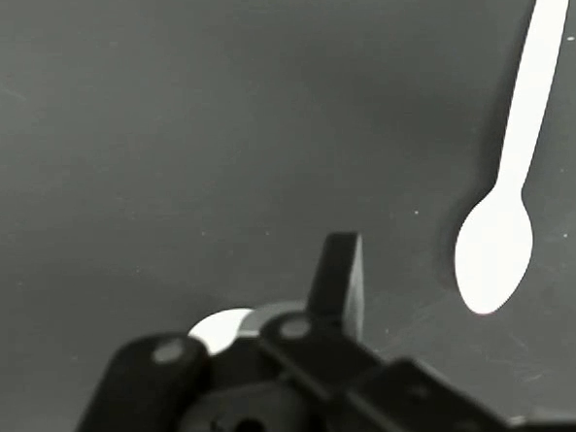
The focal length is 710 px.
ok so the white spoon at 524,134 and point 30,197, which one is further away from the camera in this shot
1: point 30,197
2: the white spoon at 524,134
1: point 30,197
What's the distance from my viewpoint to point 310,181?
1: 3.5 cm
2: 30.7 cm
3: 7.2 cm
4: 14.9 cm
2: 30.7 cm
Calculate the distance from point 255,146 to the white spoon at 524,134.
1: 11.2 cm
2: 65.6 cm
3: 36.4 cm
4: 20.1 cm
1: 11.2 cm
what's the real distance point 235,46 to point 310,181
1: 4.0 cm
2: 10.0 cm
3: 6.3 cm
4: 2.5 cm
3: 6.3 cm
